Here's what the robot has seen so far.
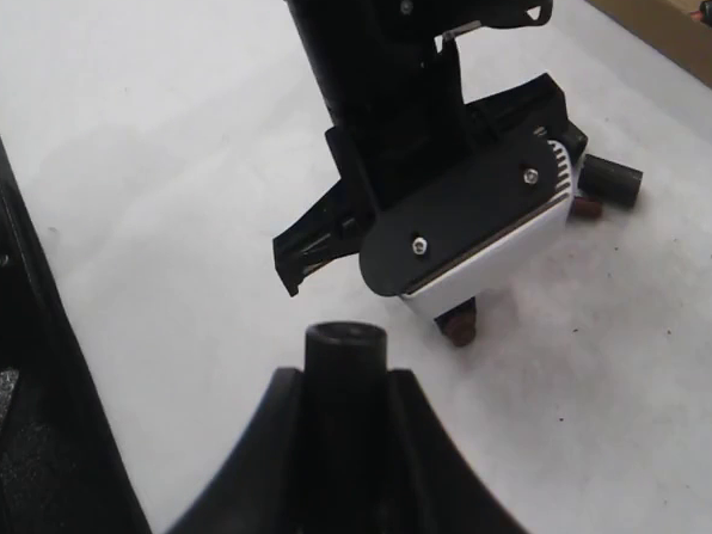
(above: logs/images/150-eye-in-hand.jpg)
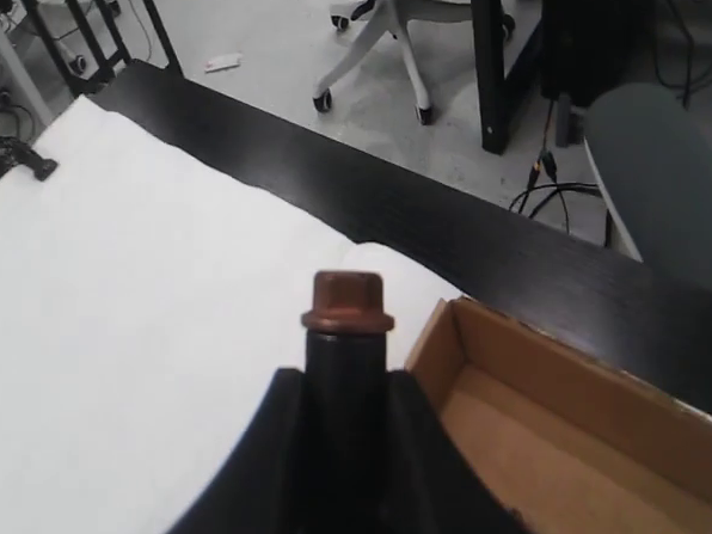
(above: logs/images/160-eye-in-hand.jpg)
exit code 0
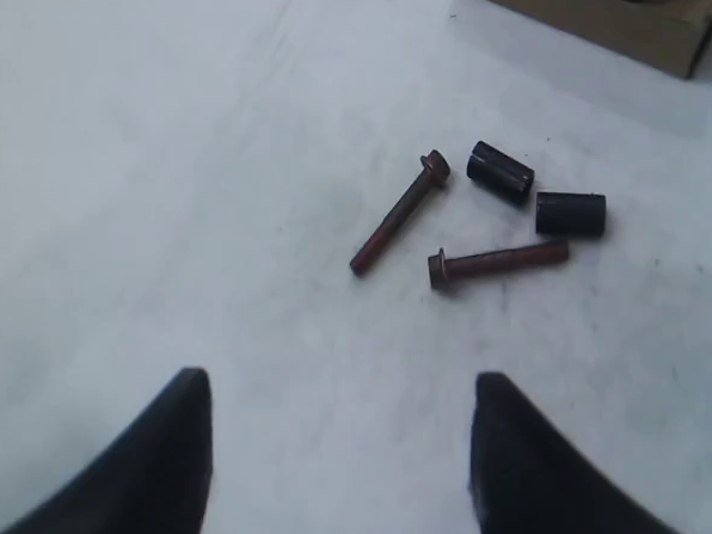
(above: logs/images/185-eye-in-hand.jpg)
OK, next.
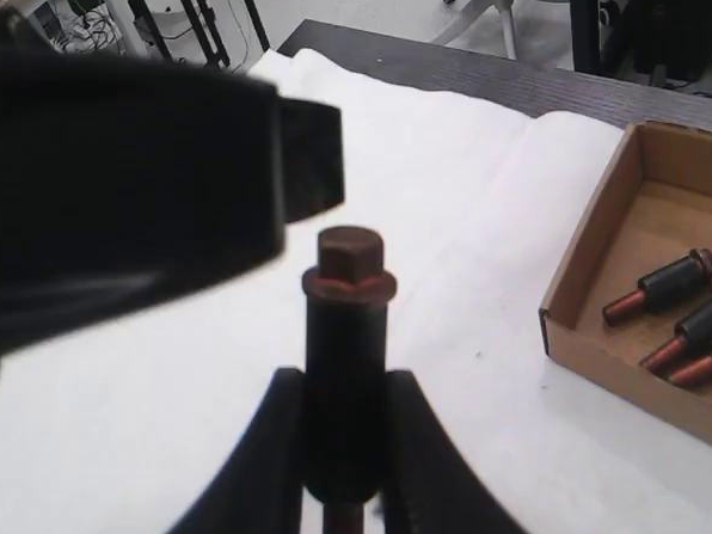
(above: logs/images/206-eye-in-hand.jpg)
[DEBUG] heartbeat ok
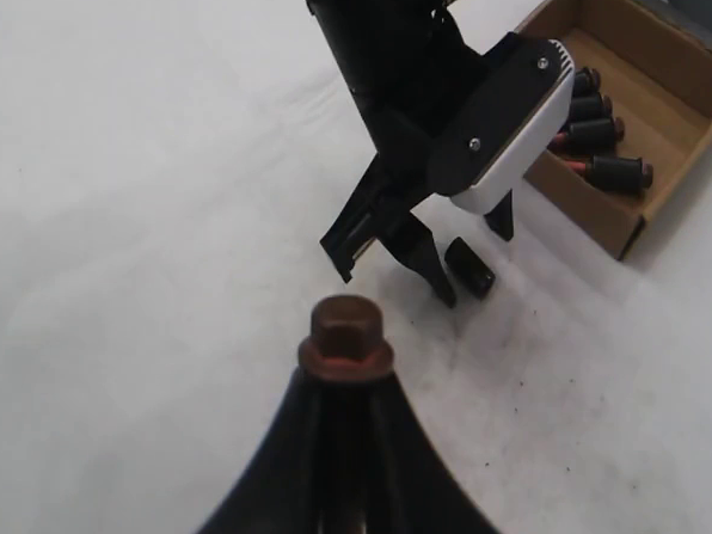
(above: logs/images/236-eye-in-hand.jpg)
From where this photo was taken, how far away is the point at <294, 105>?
48.1 cm or so.
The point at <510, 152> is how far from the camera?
24.7 cm or so.
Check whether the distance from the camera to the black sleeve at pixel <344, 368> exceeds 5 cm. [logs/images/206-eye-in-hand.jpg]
Yes
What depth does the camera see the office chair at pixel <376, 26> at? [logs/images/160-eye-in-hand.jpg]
Close to 164.7 cm.
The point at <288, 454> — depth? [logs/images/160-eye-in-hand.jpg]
It's roughly 9.5 cm from the lens.
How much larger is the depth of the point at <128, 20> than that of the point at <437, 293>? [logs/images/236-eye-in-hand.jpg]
The point at <128, 20> is 16.7 cm farther back.
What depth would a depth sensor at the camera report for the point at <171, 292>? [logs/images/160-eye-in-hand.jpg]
The depth is 41.2 cm.
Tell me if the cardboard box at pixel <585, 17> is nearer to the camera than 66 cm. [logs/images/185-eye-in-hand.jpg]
Yes
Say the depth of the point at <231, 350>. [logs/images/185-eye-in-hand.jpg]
Somewhere near 33.2 cm.
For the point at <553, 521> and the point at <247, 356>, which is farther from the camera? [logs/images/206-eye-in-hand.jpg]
My answer is the point at <247, 356>.
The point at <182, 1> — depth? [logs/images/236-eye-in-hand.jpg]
Maybe 55.6 cm.
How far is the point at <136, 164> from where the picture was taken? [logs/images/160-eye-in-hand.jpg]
It's roughly 51.7 cm from the lens.
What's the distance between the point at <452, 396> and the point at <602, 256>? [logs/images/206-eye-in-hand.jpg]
Somewhere around 13.2 cm.
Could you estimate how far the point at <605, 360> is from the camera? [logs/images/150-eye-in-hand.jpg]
It's about 32.1 cm away.
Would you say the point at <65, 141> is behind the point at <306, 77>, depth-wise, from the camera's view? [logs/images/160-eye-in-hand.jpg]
No
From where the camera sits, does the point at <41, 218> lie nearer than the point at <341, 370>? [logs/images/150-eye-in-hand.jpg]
No
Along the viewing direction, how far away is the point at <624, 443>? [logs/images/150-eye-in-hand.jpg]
The depth is 30.4 cm.
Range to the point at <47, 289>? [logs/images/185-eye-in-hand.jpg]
Close to 37.6 cm.
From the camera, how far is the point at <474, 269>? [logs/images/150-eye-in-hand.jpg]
Close to 20.7 cm.
